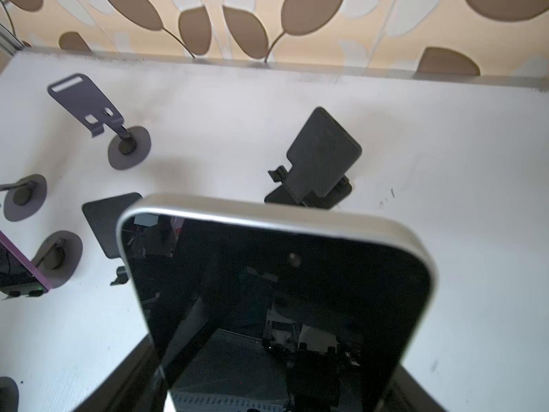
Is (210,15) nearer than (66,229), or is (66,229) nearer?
(66,229)

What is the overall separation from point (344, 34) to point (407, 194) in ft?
0.878

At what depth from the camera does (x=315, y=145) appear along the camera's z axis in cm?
25.1

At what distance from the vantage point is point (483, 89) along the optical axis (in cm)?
37.8

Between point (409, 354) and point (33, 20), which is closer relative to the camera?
point (409, 354)

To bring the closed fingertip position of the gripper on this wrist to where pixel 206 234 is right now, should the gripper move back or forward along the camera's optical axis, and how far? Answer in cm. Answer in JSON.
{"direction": "back", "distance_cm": 4.5}

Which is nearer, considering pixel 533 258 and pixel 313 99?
pixel 533 258

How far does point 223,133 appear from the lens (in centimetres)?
39.7

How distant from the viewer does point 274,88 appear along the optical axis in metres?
0.417

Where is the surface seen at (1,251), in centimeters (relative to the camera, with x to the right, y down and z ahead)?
(-32.4, 5.0, 25.6)

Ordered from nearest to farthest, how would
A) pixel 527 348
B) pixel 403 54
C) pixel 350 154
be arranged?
pixel 350 154, pixel 527 348, pixel 403 54

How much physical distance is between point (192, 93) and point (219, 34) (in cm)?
11.6

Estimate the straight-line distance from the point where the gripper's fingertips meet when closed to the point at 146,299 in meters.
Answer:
0.050

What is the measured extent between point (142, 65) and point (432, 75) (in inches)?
22.09

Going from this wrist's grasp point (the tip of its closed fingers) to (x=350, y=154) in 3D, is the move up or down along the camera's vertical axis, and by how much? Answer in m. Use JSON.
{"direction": "up", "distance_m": 0.095}

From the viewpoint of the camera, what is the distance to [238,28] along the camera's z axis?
16.18 inches

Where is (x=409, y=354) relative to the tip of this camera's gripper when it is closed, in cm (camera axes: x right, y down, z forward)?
(16.1, 11.2, 18.5)

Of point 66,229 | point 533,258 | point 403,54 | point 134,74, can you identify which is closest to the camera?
point 533,258

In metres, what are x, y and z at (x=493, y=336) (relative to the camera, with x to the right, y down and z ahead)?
(0.246, 0.138, 0.279)

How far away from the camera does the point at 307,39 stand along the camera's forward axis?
1.329 feet

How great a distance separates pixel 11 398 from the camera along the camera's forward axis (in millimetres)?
296

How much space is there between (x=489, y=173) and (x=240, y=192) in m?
0.352

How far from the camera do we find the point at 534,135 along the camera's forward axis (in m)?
0.347

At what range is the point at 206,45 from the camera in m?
0.452

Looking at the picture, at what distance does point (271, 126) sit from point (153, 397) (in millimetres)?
369

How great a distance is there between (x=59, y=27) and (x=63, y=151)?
302 mm

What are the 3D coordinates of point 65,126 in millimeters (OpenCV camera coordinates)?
(-424, -150, 437)
